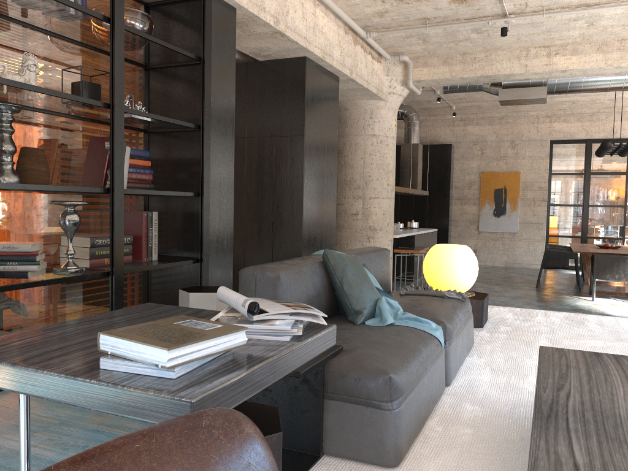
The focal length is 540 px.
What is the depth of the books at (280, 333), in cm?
176.3
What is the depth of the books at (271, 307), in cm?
183.0
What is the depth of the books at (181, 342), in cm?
138.2
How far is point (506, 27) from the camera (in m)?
6.24
